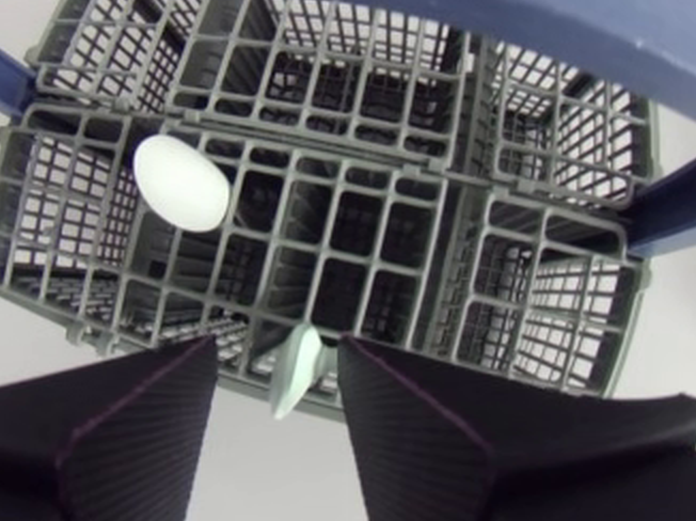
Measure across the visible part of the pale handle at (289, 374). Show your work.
Physical size ≈ 1.9 cm
Opposite edges: (270, 394), (323, 341)
Size in pixels = √((323 − 270)² + (394 − 341)²) = 75 px
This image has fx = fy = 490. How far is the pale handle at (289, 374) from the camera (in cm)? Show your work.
Depth = focal length × physical size / size in pixels = 490 × 1.9 / 75 = 12.4 cm
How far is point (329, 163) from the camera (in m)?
0.145
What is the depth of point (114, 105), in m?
0.151
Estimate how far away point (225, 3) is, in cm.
15.8
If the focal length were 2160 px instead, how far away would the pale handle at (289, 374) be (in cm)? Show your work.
Depth = focal length × physical size / size in pixels = 2160 × 1.9 / 75 = 54.7 cm
